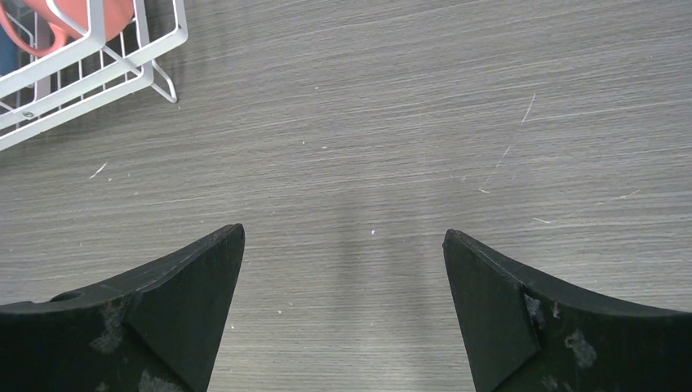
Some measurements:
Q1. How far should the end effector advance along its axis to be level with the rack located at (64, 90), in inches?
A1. Something like 7.7 inches.

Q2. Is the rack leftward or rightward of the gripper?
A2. Left, that's it.

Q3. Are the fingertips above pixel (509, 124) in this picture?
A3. No.

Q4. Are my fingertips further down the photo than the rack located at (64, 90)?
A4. Yes.

